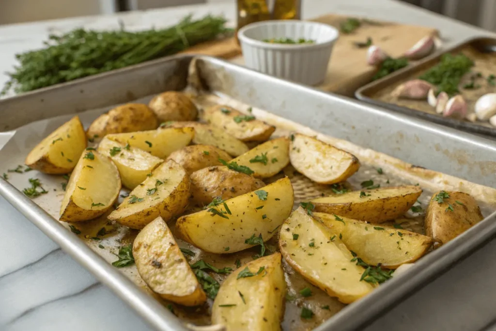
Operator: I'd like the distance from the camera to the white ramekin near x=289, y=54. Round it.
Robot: 69 centimeters.
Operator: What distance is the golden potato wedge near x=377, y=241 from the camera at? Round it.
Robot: 47 centimeters.
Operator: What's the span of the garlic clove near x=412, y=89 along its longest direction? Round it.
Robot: 4 centimeters.
